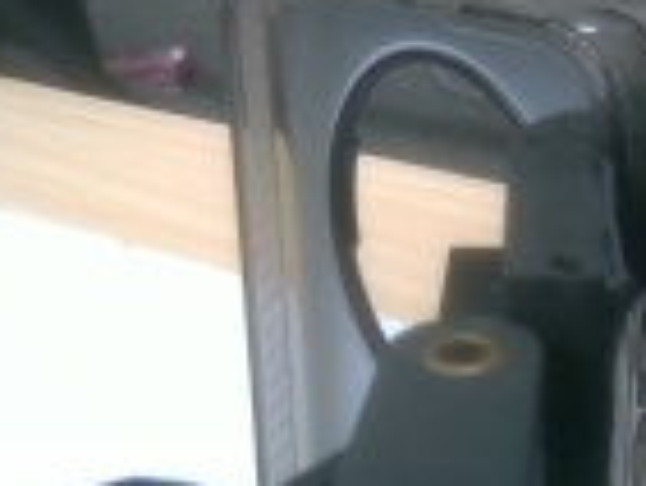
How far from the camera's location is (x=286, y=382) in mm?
184

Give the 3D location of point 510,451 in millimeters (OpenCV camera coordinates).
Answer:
(12, 13, 63)

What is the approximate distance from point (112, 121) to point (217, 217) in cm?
10.4

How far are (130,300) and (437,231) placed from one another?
111mm

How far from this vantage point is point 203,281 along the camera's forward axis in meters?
0.364

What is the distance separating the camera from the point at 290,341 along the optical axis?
18.0 cm

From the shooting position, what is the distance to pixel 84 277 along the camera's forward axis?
37.8 centimetres

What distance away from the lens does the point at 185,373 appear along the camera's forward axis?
33.3 centimetres

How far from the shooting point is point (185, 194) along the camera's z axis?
1.437 feet

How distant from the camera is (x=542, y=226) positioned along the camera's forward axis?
8.5cm

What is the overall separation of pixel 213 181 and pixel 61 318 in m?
0.102

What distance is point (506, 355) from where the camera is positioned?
7.1 centimetres

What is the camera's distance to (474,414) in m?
0.066

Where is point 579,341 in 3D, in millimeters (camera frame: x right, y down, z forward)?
(20, 8, 78)

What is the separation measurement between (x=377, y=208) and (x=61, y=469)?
0.151 m

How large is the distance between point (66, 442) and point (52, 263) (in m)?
0.086

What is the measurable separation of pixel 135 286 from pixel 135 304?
0.034 feet

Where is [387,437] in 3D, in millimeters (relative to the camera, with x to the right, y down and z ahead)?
(4, 12, 65)
